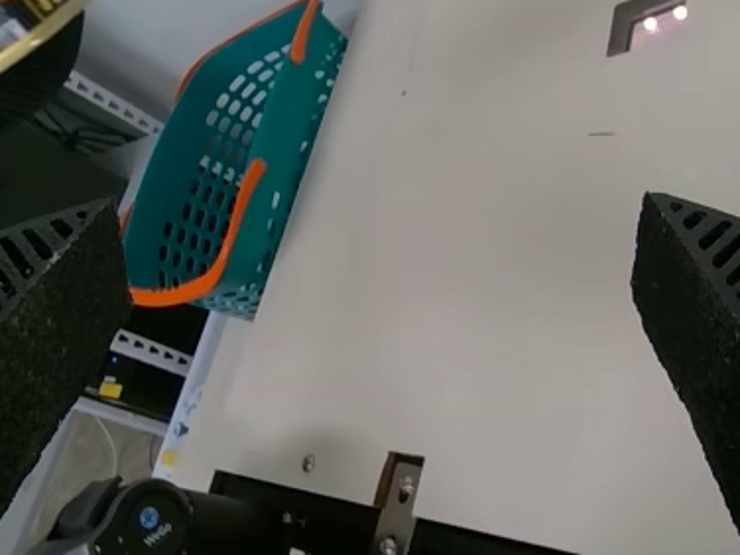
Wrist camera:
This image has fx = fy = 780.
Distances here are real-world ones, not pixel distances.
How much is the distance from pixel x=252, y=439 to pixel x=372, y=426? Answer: 6.1 inches
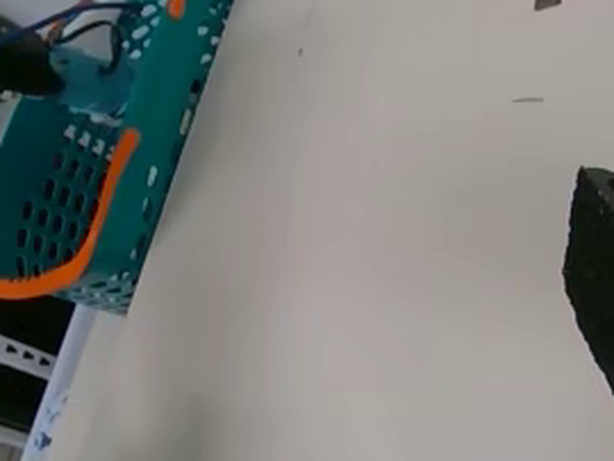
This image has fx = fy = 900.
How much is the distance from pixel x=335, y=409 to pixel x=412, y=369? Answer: 2.4 inches
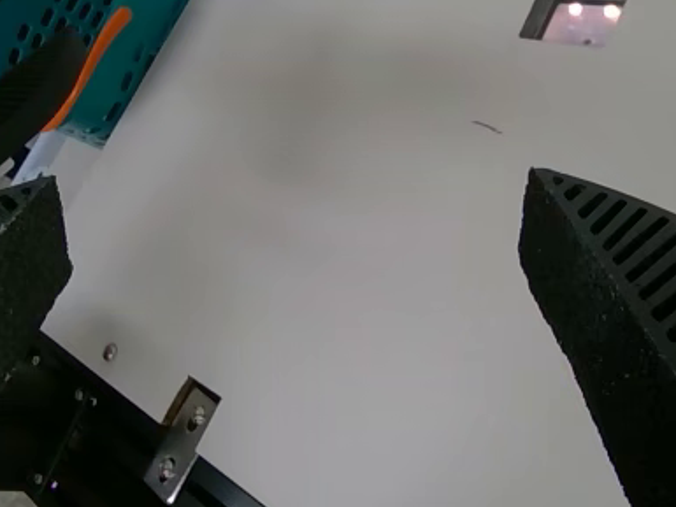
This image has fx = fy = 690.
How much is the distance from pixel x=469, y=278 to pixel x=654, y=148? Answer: 5.2 inches
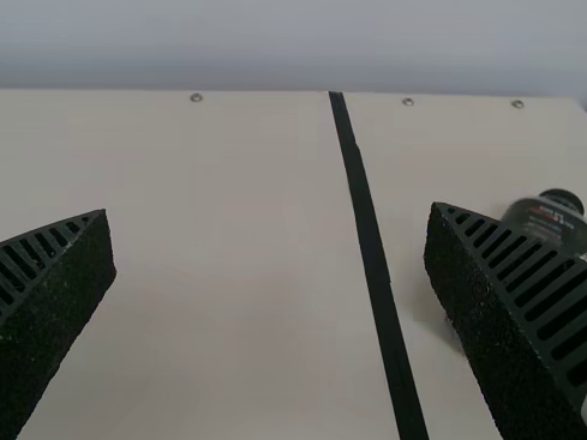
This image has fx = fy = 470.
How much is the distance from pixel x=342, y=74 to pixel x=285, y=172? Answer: 8.5 inches
